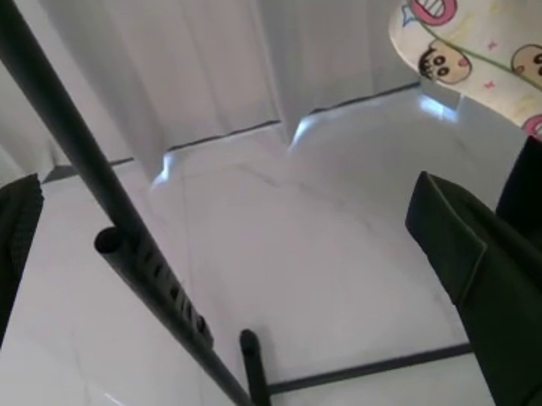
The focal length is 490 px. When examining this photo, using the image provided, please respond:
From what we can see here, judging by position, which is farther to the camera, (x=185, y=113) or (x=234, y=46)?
(x=185, y=113)

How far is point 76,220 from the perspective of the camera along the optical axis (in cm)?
132.0

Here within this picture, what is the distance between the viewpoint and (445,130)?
1329 millimetres

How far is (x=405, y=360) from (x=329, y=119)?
679 mm

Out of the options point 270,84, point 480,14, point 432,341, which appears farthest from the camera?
point 270,84

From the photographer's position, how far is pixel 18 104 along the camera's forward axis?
1181 millimetres

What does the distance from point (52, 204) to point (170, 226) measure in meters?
0.39

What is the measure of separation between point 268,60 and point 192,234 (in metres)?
0.47

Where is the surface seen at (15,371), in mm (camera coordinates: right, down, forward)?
(-619, 413, 1093)

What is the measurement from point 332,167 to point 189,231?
40.9 centimetres

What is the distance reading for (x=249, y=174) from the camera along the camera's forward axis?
1.33 metres

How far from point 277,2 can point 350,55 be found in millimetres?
290

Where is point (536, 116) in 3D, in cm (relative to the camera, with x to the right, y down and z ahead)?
(24.2, -8.0, 49.1)

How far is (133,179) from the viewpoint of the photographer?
1.38 metres

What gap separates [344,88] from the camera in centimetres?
137.4

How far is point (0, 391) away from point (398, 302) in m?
0.94

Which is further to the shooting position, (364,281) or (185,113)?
(185,113)

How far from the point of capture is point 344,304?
1100 millimetres

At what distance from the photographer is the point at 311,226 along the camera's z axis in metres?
1.22

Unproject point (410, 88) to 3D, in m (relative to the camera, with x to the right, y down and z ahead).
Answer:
(0.375, -0.315, 1.408)

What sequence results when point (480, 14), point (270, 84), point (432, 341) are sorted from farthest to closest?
point (270, 84), point (432, 341), point (480, 14)

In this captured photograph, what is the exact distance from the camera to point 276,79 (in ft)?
3.95
